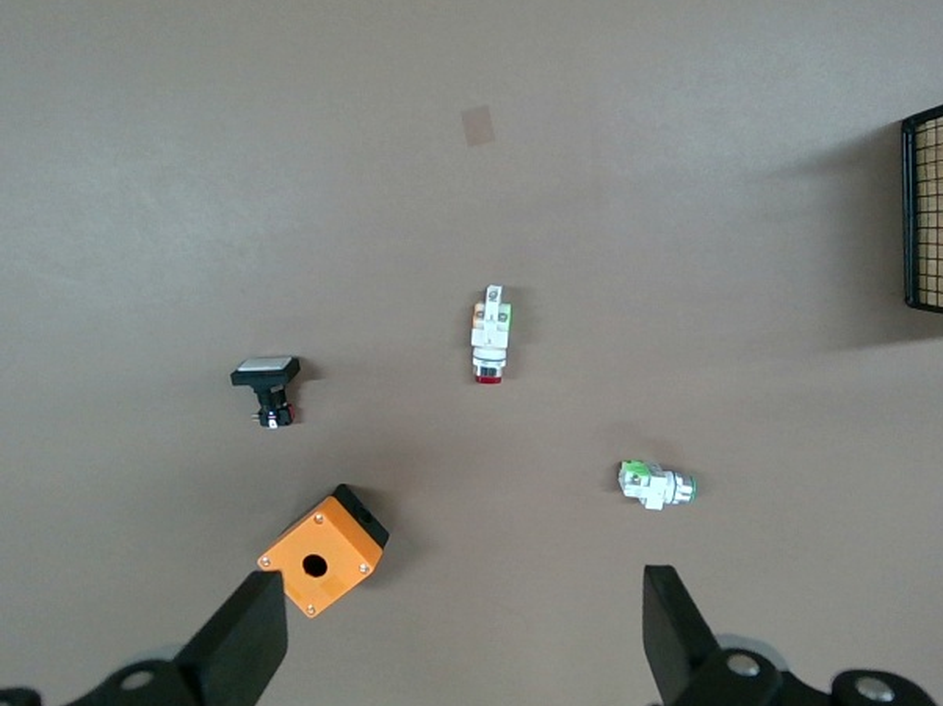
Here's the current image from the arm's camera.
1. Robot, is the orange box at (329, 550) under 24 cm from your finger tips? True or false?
false
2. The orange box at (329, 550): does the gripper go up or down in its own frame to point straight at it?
down
